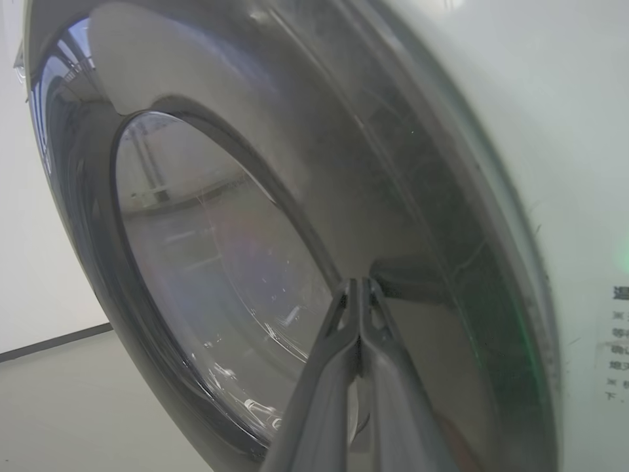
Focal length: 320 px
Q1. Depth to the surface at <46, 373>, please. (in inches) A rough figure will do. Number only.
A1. 46

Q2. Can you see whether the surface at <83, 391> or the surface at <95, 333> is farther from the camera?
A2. surface at <95, 333>

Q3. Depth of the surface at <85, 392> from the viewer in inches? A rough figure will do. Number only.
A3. 40

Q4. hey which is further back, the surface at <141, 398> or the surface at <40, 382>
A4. surface at <40, 382>

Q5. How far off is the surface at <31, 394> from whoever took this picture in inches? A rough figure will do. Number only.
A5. 42

